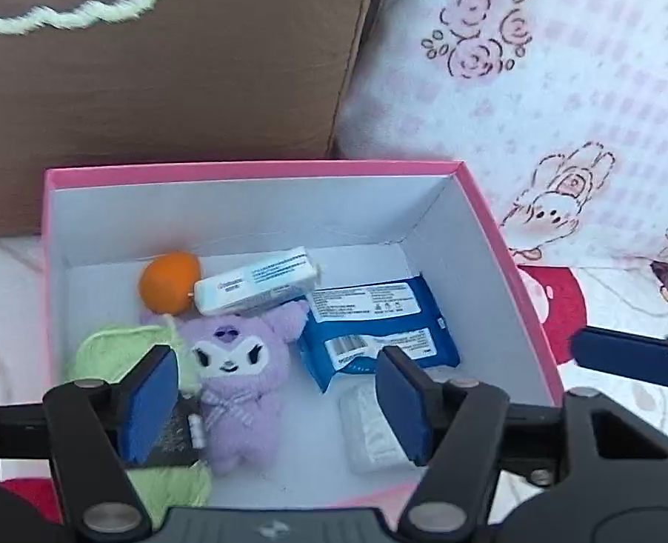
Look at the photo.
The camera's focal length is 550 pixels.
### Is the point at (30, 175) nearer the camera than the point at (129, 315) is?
yes

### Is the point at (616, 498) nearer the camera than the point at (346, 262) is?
yes

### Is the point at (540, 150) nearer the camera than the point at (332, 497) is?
no

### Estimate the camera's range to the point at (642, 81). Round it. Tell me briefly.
Close to 39 centimeters.

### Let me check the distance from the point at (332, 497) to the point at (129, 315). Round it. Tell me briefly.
About 19 centimeters, straight-line.

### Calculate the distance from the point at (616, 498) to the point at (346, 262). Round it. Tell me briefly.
I get 39 centimeters.

